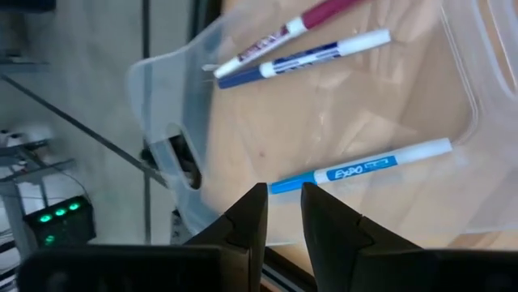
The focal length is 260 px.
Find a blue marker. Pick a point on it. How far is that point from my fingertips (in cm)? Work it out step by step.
Where the fingertips would meet: pixel (285, 194), depth ≈ 11.0 cm
Blue marker: pixel (364, 41), depth ≈ 16.3 cm
Ahead = object depth − fingertip depth = 16.3 − 11.0 = 5.3 cm
Right of the fingertips ≈ 5.5 cm
Down from the fingertips ≈ -8.6 cm
Straight-line distance = √(ahead² + right² + down²) = √(5.3² + 5.5² + (-8.6)²) = 11.5 cm
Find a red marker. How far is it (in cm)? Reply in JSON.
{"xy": [319, 15], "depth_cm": 17.0}
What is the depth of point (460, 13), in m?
0.147
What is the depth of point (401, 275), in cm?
4.0
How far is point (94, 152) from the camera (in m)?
2.102
